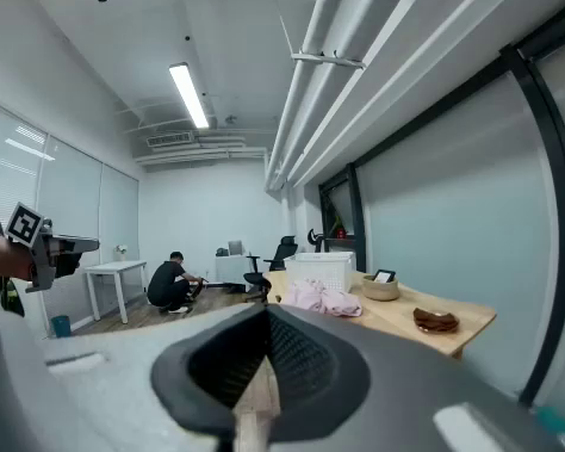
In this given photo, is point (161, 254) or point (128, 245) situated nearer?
point (128, 245)

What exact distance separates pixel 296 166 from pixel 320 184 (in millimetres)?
499

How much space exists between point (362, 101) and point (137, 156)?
167.39 inches

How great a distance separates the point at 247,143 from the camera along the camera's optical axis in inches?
137.56

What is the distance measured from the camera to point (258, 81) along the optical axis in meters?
2.251

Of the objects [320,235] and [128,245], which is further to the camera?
[128,245]

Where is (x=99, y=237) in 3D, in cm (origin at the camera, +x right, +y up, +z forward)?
(-286.3, -23.1, 202.3)

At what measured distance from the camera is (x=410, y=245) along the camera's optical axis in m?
1.326

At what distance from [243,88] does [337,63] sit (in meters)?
2.254

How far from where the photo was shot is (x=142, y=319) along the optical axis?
202.5cm

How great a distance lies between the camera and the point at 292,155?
6.812ft

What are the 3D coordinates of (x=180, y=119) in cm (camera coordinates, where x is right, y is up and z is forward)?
(-173.2, 182.5, 250.3)

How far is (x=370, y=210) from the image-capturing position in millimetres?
1829

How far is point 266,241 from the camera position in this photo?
3.852 m

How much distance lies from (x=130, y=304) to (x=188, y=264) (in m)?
1.410

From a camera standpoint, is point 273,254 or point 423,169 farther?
point 273,254

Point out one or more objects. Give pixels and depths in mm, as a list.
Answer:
- basket (320, 267): 923 mm
- pink clothes (320, 296): 730 mm

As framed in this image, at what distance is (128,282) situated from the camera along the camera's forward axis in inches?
103.07
